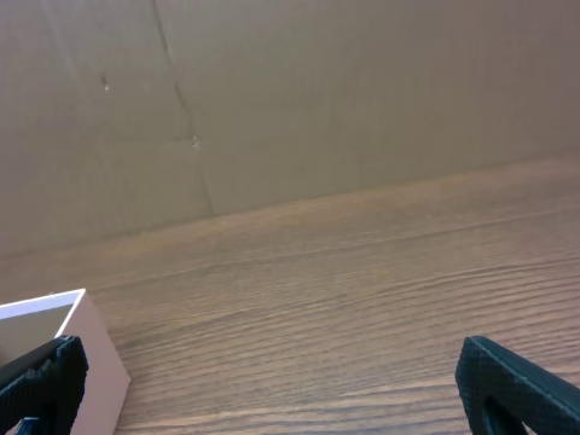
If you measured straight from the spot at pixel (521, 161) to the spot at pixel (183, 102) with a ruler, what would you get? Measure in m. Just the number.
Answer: 0.524
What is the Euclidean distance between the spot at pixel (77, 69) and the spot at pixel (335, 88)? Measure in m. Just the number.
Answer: 0.364
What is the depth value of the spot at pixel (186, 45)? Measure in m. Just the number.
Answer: 0.526
